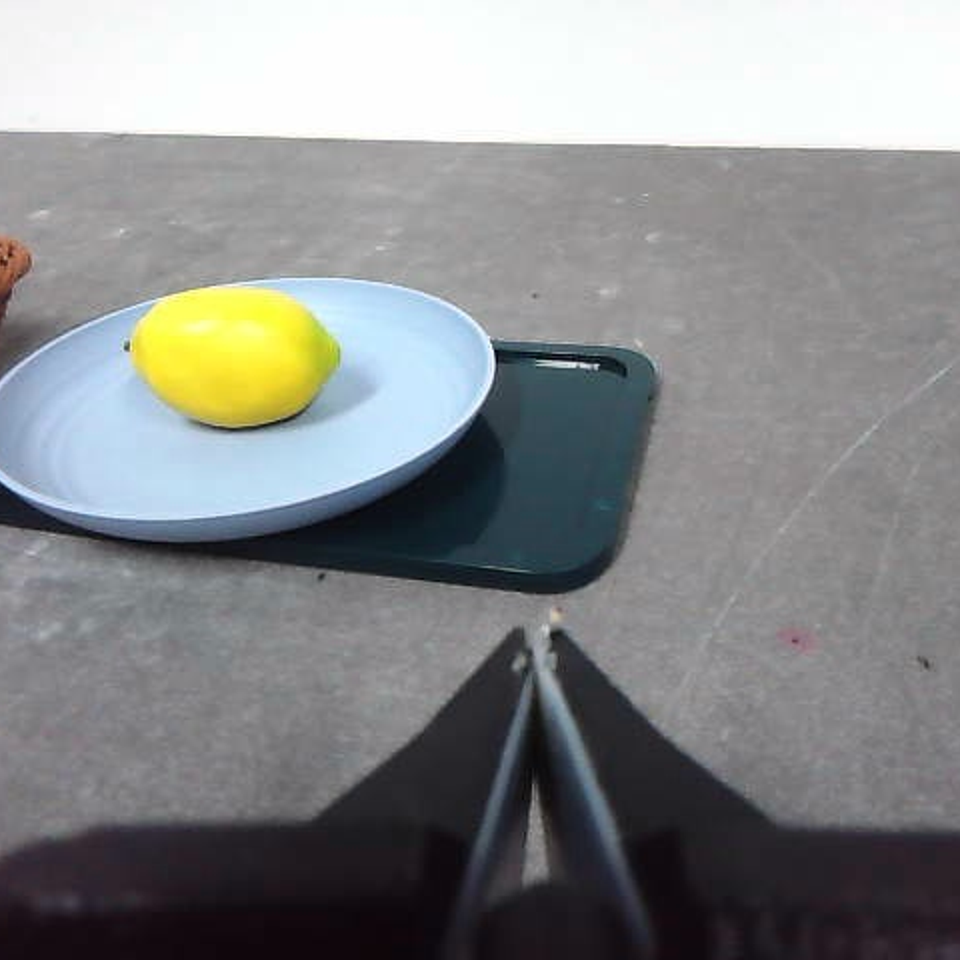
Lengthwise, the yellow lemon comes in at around 77 millimetres.
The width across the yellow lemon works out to 54 millimetres.
